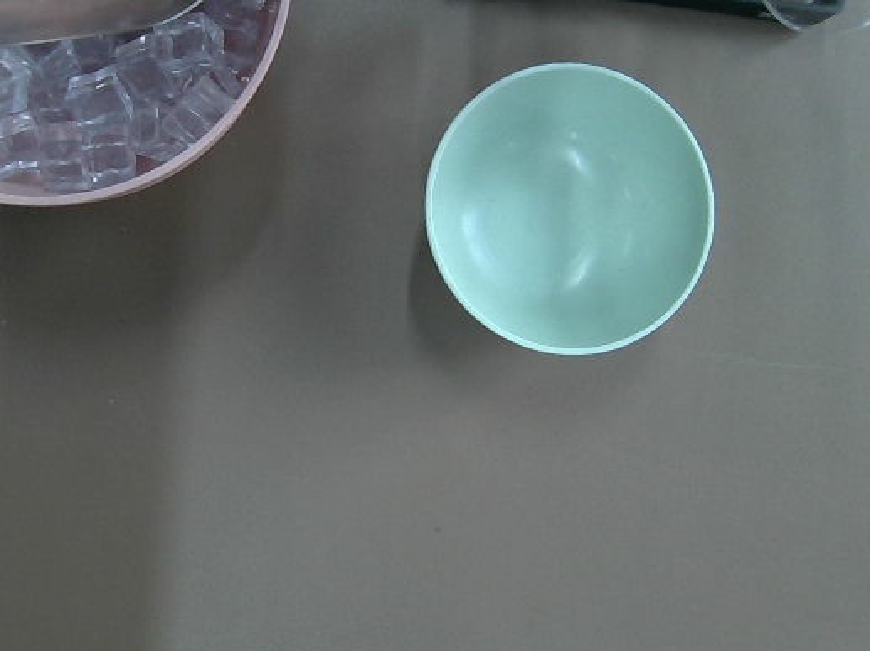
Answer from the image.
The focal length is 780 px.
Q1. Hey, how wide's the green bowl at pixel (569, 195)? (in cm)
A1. About 13.3 centimetres

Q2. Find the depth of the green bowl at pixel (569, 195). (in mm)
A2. About 404 millimetres

